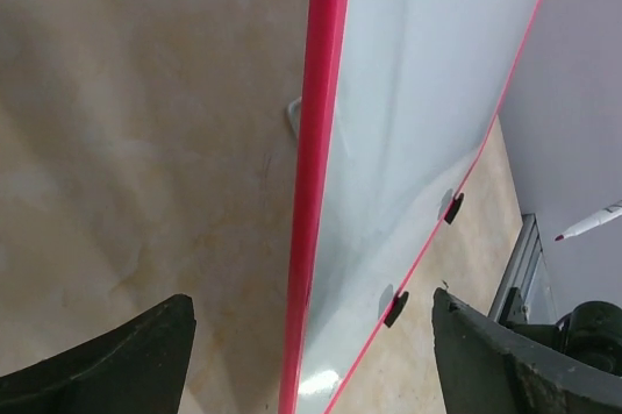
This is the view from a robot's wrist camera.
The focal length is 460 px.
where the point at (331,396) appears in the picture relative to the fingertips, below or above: below
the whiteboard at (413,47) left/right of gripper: right
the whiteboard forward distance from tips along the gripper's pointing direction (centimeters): 5.2
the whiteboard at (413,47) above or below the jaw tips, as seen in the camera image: above
